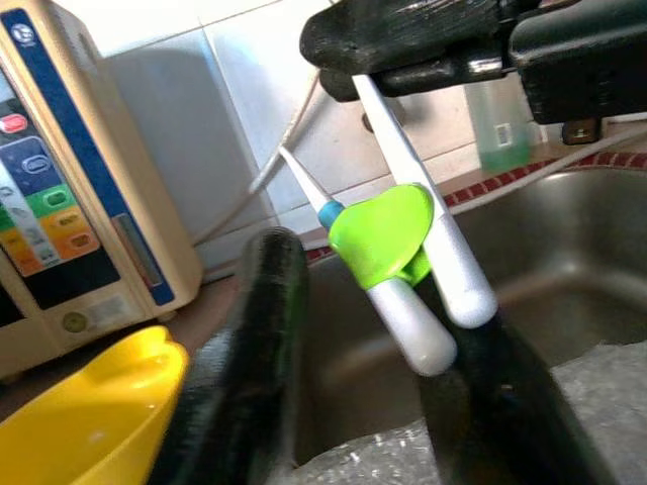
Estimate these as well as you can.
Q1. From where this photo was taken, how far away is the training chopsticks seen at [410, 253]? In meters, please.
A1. 0.079

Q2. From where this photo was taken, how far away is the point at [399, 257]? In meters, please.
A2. 0.081

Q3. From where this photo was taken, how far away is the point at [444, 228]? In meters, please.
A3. 0.078

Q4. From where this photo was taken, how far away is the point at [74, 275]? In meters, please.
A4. 0.348

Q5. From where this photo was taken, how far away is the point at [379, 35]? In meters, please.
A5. 0.118

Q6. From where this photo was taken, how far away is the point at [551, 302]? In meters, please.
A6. 0.484

